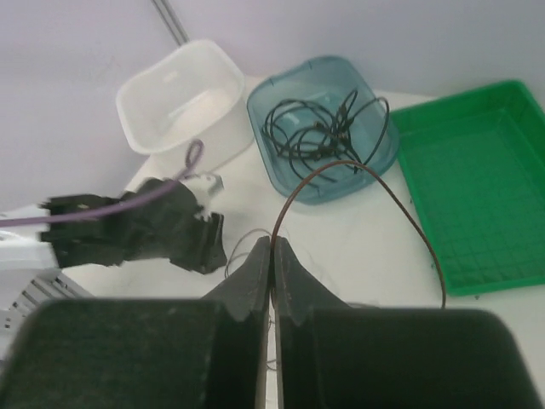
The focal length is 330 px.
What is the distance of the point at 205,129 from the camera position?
26.81 inches

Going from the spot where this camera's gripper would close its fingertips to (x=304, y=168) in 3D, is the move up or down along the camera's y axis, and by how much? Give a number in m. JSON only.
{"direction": "up", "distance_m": 0.103}

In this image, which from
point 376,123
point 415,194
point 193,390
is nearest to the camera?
point 193,390

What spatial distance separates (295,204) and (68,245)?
42.2 cm

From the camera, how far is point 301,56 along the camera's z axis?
80.8 centimetres

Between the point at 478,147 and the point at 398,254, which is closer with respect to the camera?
the point at 398,254

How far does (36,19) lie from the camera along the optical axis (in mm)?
666

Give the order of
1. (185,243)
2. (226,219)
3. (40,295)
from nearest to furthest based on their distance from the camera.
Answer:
(185,243) < (226,219) < (40,295)

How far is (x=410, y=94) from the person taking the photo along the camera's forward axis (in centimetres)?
74.7

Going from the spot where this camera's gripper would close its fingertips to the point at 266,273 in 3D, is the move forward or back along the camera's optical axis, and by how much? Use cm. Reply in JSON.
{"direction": "back", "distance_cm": 4.9}

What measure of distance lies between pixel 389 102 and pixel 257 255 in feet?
2.427

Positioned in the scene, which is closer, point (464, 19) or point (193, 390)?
point (193, 390)

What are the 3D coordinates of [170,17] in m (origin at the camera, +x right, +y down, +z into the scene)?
(-0.279, -0.519, 0.893)

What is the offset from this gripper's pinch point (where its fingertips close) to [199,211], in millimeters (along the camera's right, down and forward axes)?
(-106, -13, 334)

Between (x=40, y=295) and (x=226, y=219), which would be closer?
(x=226, y=219)

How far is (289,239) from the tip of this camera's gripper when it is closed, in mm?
500

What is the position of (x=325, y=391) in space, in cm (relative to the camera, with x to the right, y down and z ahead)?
(0.5, 1.6, 2.9)

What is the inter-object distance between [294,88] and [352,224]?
37.8 cm

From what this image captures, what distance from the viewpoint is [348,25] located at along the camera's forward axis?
2.235 feet

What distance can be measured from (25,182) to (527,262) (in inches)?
38.42

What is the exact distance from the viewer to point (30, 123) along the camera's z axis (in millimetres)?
706

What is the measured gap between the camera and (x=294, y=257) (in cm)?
11.4

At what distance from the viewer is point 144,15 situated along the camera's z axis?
0.851 meters

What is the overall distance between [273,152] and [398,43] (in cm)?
33.1

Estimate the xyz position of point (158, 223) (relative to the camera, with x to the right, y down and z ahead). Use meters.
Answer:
(-0.142, 0.018, 0.411)

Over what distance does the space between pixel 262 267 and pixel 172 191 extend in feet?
1.079

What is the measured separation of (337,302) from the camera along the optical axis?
0.082m
